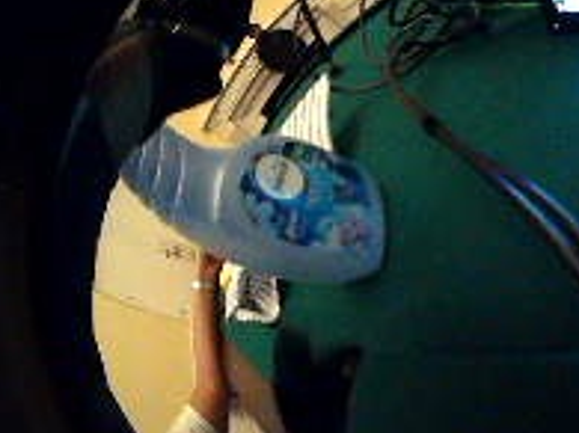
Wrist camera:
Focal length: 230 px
What's the camera's distance to the surface at <402, 131>? Reply in plain English.
It's 7.4in away.
Is the surface at <515, 167> more distant from the camera than 2in? True or false?
True
Which is further off, the surface at <535, 265> or the surface at <265, 212>? Reply in plain English.
The surface at <265, 212> is further away.
What's the camera's distance to the surface at <319, 155>? Reply in plain English.
The depth is 6.3in.
What depth would a depth sensor at the camera report for the surface at <328, 289>? Reply in plain English.
8.7in from the camera.
i need the depth for the surface at <351, 146>
Reply in plain English.
Roughly 10.8in.
